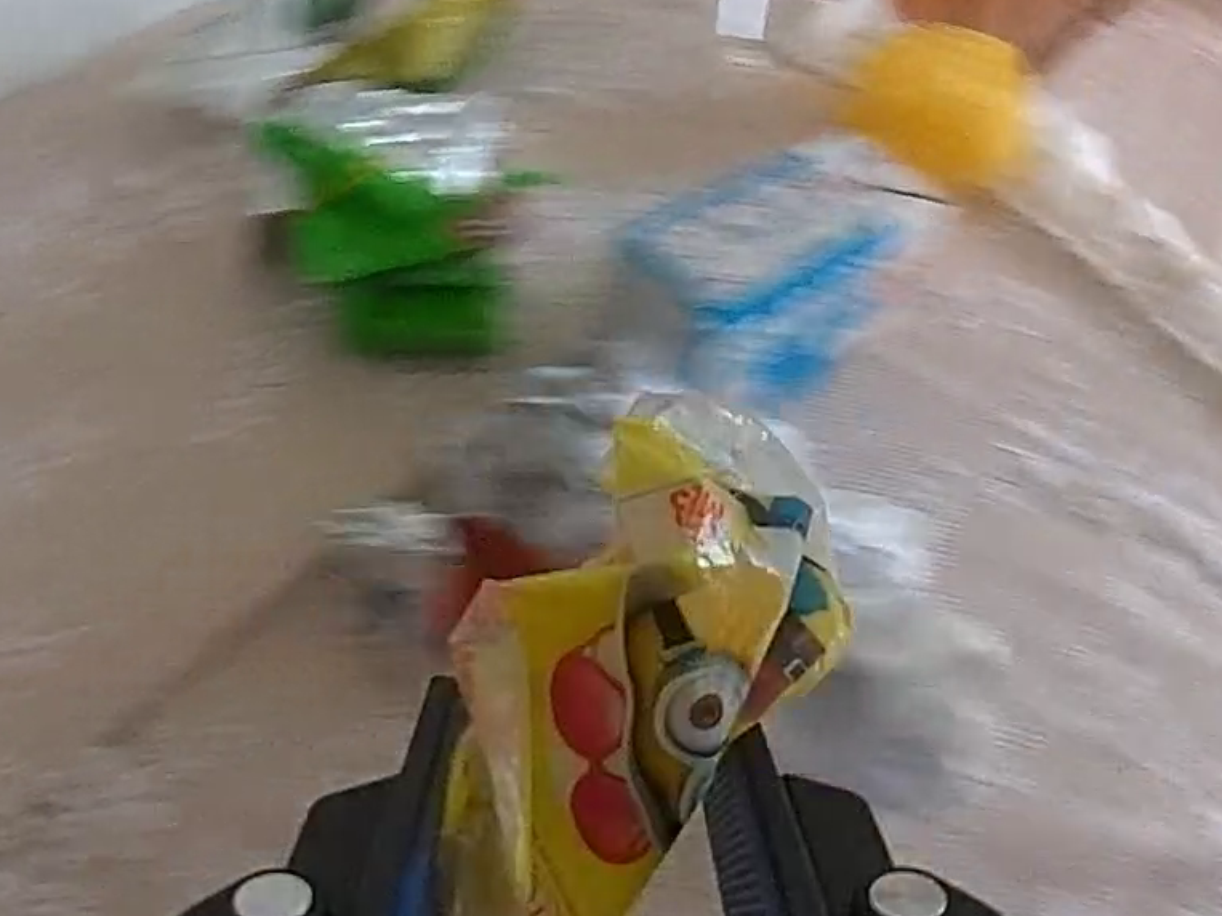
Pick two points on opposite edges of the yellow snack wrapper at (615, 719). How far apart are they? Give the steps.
True size ≈ 3.2 cm
Edge pixels: (470, 604), (705, 790)
Apparent size = √((705 - 470)² + (790 - 604)²) = 300 px
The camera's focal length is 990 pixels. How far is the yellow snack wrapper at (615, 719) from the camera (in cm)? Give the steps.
Distance from the camera = focal length × true size / apparent size = 990 × 3.2 / 300 = 10.6 cm
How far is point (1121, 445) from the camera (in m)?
0.32
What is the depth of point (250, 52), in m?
0.34
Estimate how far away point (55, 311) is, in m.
0.30
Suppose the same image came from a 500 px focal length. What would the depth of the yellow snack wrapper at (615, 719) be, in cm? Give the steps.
Distance from the camera = focal length × true size / apparent size = 500 × 3.2 / 300 = 5.3 cm
